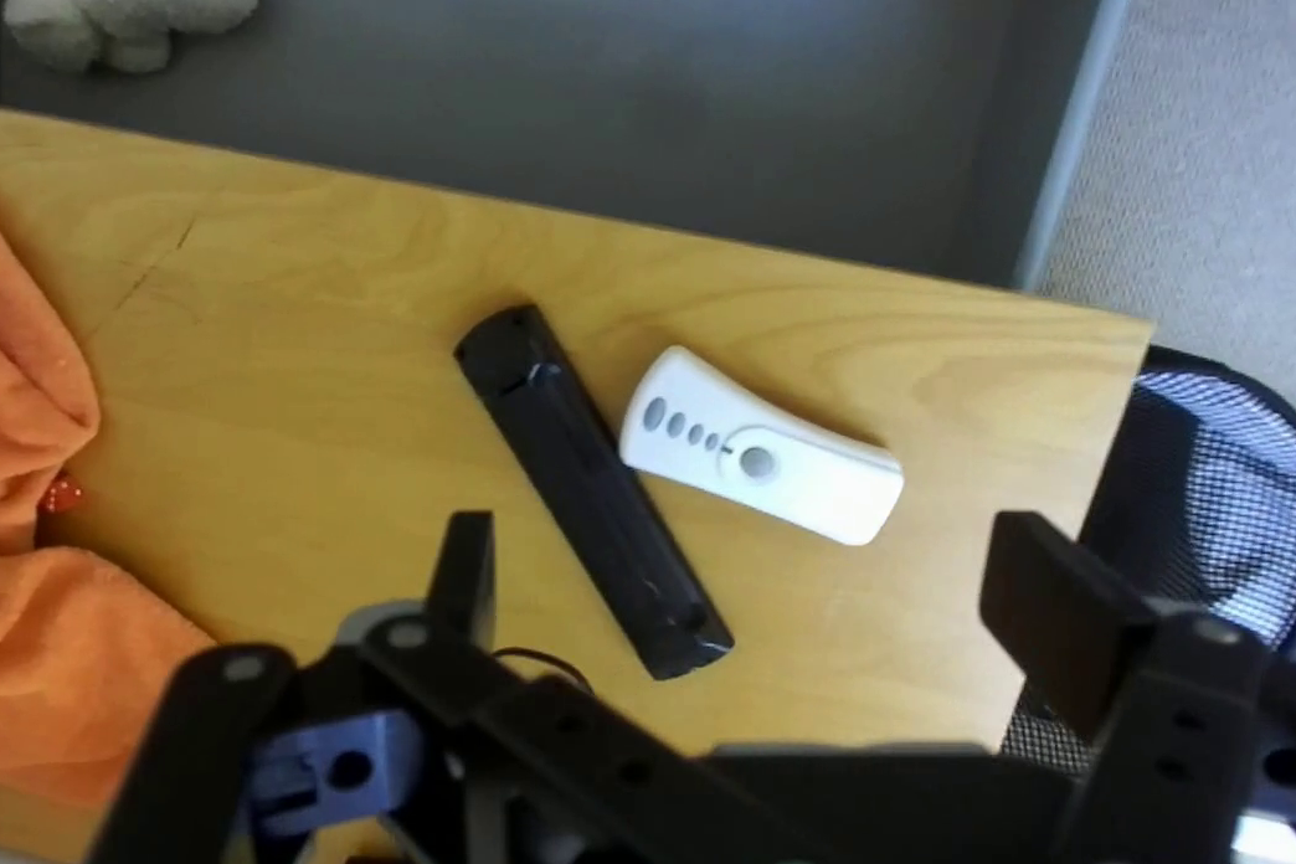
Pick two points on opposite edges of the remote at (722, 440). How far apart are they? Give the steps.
Actual size ≈ 13.0 cm
Endpoints: (635, 396), (884, 522)
Size in pixels = √((884 - 635)² + (522 - 396)²) = 279 px
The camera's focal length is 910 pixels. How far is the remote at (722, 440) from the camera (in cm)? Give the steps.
Distance from the camera = focal length × actual size / size in pixels = 910 × 13.0 / 279 = 42.4 cm
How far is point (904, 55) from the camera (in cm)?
60.8
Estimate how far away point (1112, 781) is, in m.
0.081
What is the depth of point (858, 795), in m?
0.090
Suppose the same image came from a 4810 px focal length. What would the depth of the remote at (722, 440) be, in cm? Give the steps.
Distance from the camera = focal length × actual size / size in pixels = 4810 × 13.0 / 279 = 224.1 cm
